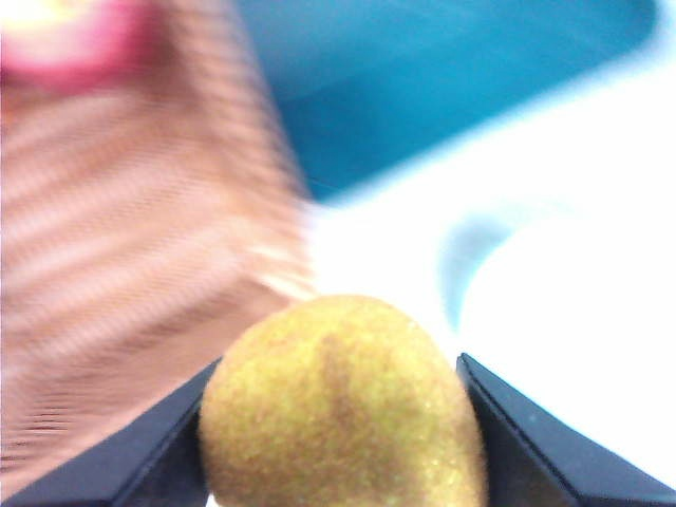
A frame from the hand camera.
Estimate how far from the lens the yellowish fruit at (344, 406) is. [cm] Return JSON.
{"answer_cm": 8.2}

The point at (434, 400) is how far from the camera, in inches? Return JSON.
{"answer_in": 3.4}

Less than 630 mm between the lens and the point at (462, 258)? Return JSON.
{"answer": true}

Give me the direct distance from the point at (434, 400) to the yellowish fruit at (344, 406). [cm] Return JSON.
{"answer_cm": 1.7}

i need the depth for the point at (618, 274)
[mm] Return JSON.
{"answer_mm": 319}

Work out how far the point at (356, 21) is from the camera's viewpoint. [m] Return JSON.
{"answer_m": 0.280}

